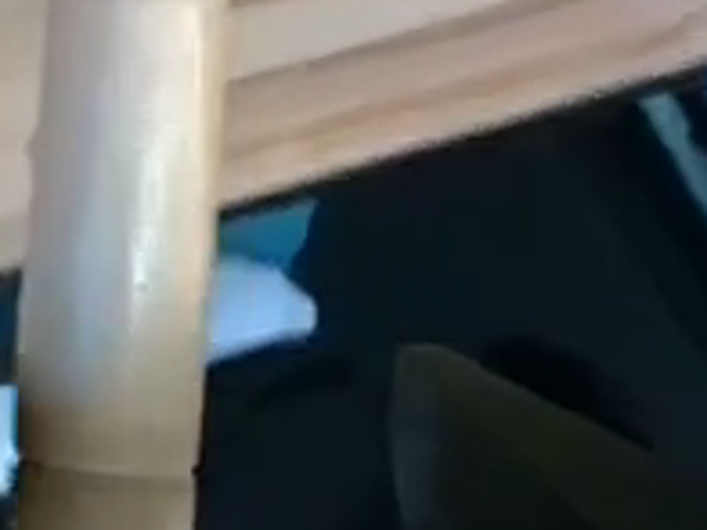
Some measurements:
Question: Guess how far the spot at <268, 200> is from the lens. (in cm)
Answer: about 50.0 centimeters

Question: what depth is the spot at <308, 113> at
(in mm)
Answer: about 438 millimeters

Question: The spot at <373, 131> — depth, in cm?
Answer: about 47.8 centimeters

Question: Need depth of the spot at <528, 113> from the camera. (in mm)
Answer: about 522 millimeters

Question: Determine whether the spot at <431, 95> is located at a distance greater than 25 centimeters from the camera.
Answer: yep

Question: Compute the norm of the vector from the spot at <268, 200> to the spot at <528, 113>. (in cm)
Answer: about 11.6 centimeters

